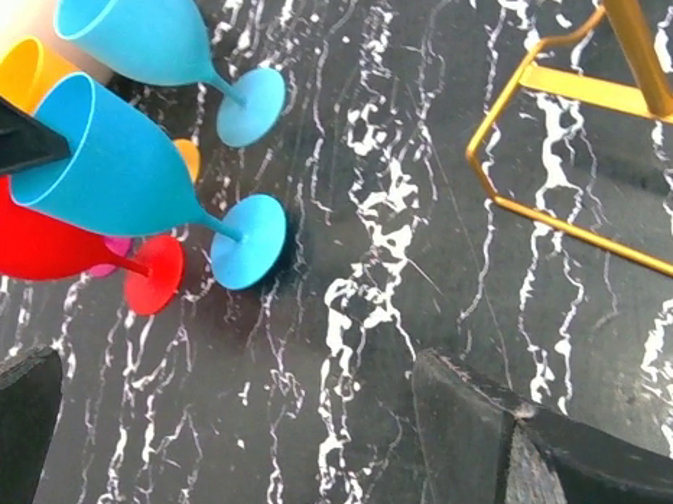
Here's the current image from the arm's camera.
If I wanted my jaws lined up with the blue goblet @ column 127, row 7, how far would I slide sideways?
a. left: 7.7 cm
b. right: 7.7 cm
a
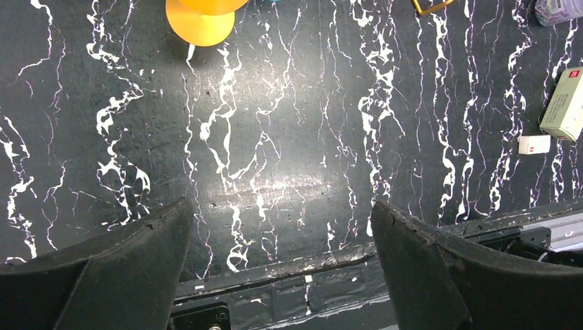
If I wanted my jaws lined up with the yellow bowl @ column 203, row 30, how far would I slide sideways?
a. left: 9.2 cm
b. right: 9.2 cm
a
